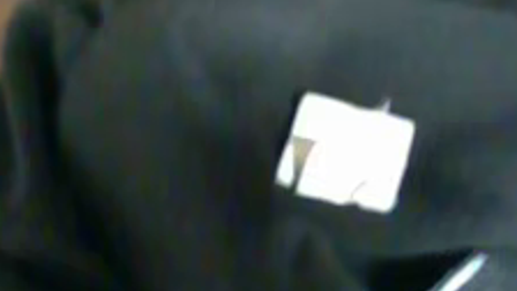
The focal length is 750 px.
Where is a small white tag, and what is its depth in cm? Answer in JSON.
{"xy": [347, 151], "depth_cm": 19.0}
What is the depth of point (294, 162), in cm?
18.8
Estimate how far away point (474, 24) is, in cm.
20.0
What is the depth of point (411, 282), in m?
0.18
